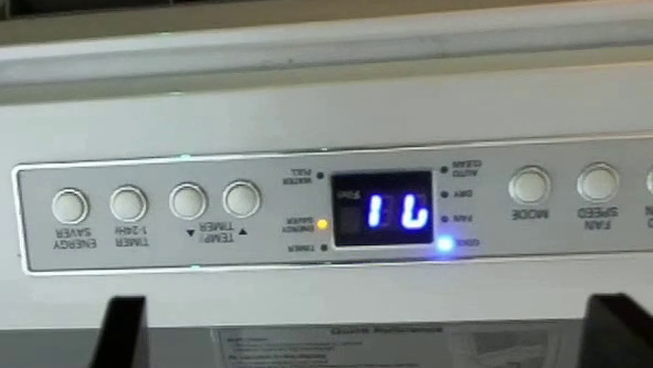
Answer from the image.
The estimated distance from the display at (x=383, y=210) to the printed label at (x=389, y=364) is 0.090 metres.
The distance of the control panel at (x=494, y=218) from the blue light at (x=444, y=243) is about 0.022 metres.
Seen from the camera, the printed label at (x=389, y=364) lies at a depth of 0.387 metres.
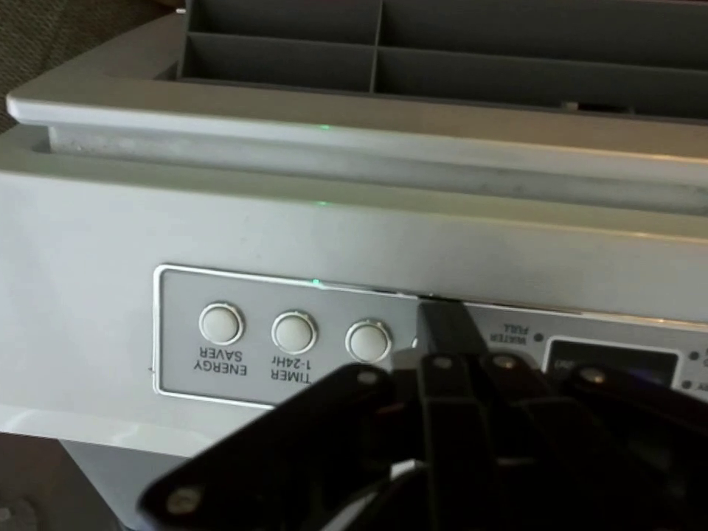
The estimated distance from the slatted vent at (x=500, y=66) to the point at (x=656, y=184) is 0.076 metres.
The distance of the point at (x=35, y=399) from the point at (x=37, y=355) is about 0.018 metres.
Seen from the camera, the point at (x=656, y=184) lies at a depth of 0.178 metres.
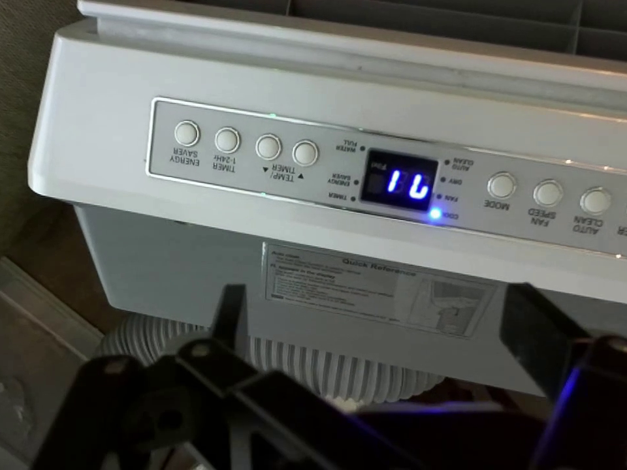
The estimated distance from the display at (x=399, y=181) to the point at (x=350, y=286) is 0.091 metres.
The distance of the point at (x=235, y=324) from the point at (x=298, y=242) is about 0.173 metres.
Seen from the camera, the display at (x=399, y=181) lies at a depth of 0.286 metres.
